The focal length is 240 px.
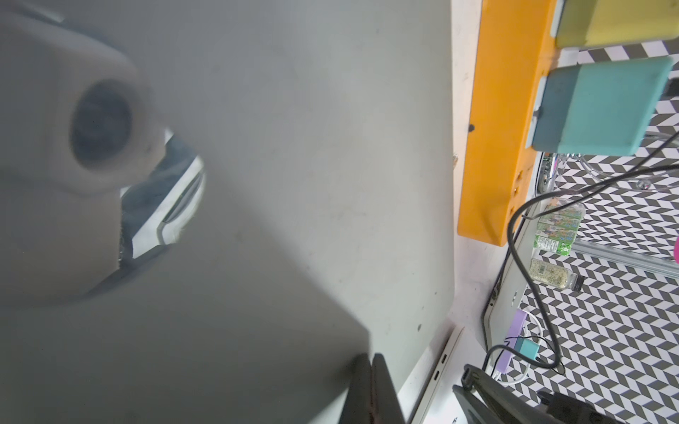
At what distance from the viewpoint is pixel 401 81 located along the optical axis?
7.3 cm

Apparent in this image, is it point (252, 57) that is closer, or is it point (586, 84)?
point (252, 57)

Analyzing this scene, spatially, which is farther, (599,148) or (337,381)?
(599,148)

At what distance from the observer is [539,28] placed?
0.111 m

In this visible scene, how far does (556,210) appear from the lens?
1.792 ft

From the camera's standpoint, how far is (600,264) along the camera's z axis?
738 mm

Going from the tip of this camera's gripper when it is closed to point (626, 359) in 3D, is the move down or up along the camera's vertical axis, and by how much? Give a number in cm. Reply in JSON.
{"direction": "down", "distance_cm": 29.3}

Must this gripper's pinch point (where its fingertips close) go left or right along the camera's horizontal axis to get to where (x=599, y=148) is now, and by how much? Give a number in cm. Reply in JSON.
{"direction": "right", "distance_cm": 13.1}

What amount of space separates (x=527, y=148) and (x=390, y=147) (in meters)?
0.112

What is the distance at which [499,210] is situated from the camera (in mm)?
151

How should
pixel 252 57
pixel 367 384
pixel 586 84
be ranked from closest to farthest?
pixel 252 57 → pixel 367 384 → pixel 586 84

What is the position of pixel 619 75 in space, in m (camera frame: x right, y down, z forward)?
(0.128, -0.068, 0.115)

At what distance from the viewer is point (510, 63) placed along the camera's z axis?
12.3 centimetres

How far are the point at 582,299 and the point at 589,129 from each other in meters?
0.882

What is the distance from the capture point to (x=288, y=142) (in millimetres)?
52

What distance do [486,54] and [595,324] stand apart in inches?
36.70

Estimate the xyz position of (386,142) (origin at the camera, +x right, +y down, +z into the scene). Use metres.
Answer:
(0.010, -0.024, 0.074)

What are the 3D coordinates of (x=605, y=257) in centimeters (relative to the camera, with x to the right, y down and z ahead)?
(75.0, 9.3, 70.8)

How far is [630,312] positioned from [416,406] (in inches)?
33.94

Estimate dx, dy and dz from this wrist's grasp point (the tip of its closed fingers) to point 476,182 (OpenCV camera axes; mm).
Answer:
(79, -75, 59)

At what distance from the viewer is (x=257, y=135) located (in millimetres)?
48

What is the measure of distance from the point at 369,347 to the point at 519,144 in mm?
128

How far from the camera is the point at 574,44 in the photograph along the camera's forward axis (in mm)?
122

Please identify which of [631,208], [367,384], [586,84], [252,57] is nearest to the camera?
[252,57]

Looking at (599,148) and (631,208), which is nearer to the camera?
(599,148)

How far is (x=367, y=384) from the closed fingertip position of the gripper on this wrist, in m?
0.021

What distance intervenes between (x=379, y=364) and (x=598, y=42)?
174 millimetres
